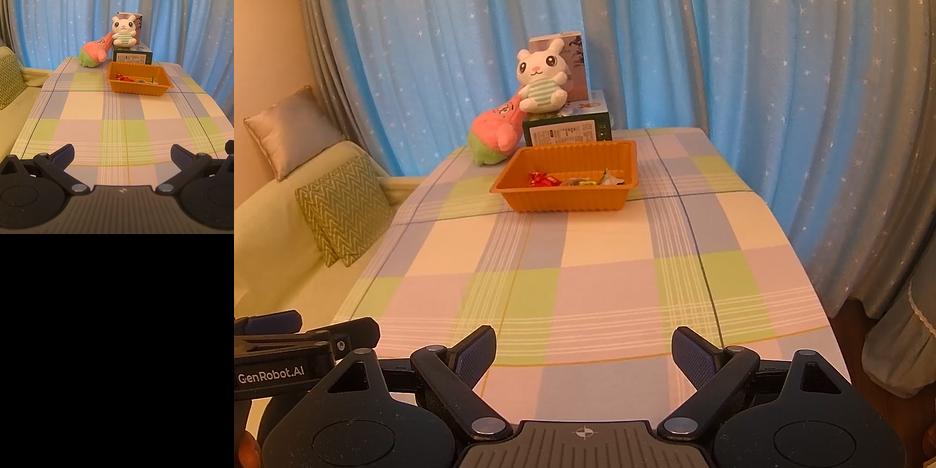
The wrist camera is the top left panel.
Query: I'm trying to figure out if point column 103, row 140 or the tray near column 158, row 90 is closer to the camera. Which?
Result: That's point column 103, row 140.
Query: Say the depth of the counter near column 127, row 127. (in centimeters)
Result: 47.1 centimeters from the camera.
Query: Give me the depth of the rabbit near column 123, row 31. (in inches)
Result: The depth is 25.5 inches.
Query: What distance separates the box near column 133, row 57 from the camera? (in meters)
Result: The depth is 0.697 meters.
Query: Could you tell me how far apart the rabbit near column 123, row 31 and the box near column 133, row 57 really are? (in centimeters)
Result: About 14.2 centimeters apart.
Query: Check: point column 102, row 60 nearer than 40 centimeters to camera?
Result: no
